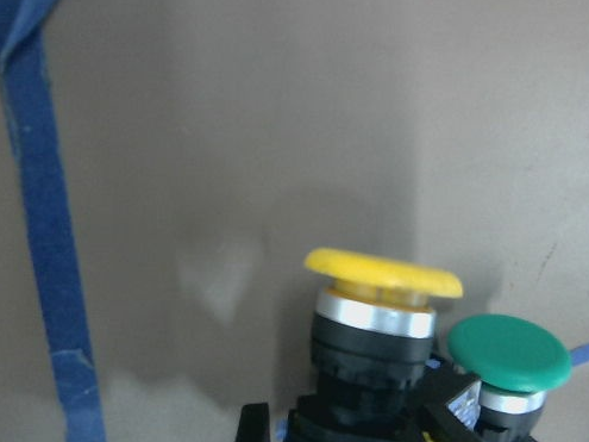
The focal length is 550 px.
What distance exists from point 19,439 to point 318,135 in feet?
0.37

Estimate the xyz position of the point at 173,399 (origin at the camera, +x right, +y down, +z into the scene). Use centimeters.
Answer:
(-3.5, 5.2, 15.9)

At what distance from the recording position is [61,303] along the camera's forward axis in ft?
0.45

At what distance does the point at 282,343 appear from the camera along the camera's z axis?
0.17 metres

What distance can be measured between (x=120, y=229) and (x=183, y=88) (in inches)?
1.51

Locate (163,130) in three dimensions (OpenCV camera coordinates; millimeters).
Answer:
(-32, -22, 138)

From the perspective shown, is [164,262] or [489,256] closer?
[164,262]

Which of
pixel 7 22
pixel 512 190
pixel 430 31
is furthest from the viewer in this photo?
pixel 512 190

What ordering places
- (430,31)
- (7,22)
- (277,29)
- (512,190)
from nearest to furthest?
(7,22) < (277,29) < (430,31) < (512,190)

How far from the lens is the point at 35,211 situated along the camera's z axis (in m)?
0.13

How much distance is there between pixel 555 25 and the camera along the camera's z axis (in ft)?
0.60

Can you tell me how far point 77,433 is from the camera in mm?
149

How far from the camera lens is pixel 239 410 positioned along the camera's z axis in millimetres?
170

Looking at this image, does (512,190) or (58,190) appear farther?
(512,190)

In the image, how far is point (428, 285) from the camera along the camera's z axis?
125mm

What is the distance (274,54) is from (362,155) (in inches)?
1.58

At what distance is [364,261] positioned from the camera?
0.400 feet

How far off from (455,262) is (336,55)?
0.09 m

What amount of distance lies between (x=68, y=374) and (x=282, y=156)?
0.265ft

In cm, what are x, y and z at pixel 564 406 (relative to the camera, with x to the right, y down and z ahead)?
(12.3, 8.5, 24.7)

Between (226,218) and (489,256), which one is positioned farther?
(489,256)

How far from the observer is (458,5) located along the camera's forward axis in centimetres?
16.5
